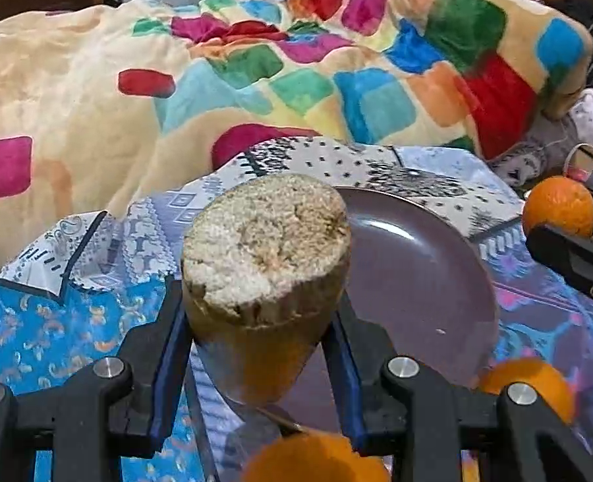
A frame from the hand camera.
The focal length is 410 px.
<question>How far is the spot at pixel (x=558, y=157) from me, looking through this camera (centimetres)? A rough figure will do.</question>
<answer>I'd estimate 67 cm.</answer>
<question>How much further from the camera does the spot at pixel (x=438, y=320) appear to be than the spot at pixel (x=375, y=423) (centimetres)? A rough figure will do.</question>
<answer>Close to 18 cm.</answer>
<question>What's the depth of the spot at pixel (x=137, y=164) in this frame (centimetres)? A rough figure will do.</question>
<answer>I'd say 42 cm.</answer>
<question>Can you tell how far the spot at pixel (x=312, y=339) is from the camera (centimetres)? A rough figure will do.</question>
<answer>It's 10 cm away.</answer>
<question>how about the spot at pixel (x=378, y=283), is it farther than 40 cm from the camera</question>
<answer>no</answer>
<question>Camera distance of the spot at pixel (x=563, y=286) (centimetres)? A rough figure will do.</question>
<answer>Depth: 28 cm.</answer>
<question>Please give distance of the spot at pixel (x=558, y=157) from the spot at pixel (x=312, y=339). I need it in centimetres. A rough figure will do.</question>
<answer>I get 79 cm.</answer>
